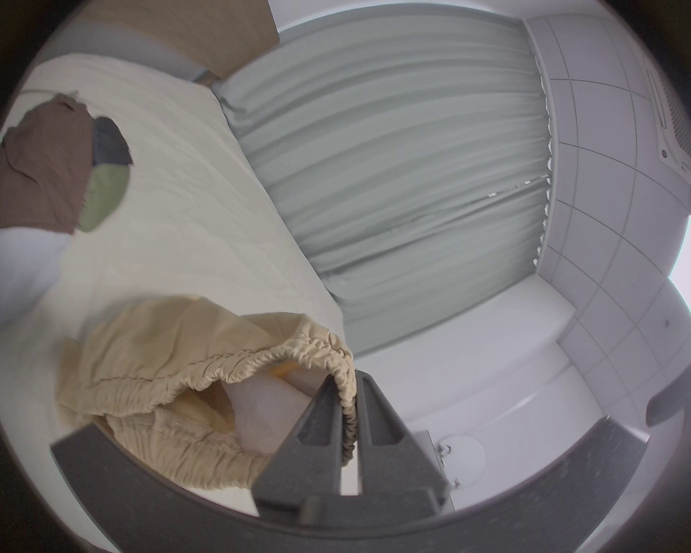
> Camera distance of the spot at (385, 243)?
~133.8cm
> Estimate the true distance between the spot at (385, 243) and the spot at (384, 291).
~47.8cm
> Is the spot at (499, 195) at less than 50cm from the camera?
no
